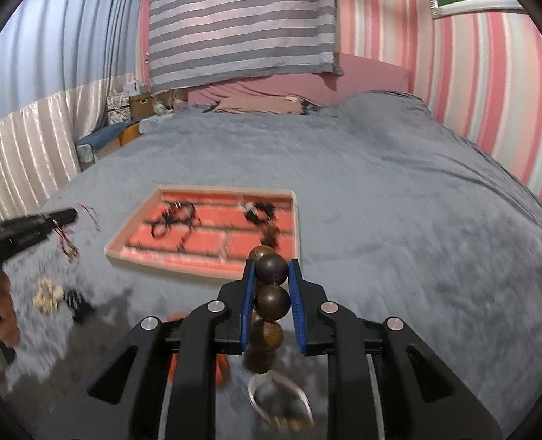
extra depth of the surface at (142, 90) over the surface at (263, 320) (inches) ... 62.9
estimated depth of the surface at (381, 138) (inches) ... 31.3
the surface at (200, 302) depth (inches) ... 11.2
the surface at (430, 240)-the surface at (190, 133) closer to camera ... surface at (430, 240)
the surface at (302, 39) depth value (inches) ... 51.1
line length the surface at (263, 320) to the surface at (430, 240) (inches) ... 15.6
